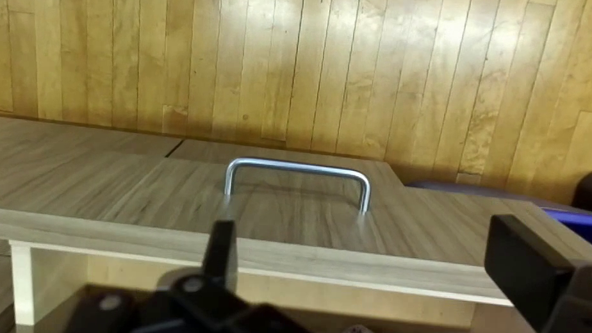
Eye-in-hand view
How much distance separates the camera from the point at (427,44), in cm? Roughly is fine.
Around 106 centimeters.
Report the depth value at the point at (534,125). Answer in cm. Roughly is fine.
Around 112 centimeters.
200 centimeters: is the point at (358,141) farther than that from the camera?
No.
